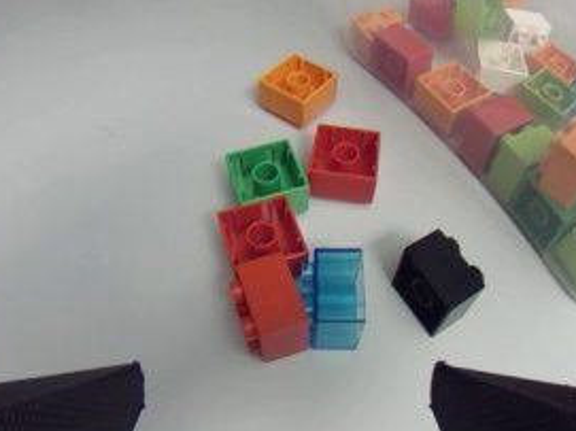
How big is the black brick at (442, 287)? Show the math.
Actual size: about 3.5 cm
Endpoints: (410, 244), (462, 314)
Size in the image = sqrt((462 - 410)^2 + (314 - 244)^2) = 87 px
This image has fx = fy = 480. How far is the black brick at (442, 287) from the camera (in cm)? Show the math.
Distance from the camera = focal length * actual size / size in the image = 480 * 3.5 / 87 = 19.3 cm
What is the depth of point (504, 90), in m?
0.189
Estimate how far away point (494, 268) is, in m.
0.219
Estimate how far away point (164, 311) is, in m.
0.209
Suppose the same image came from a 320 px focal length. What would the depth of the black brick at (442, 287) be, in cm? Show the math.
Distance from the camera = focal length * actual size / size in the image = 320 * 3.5 / 87 = 12.9 cm
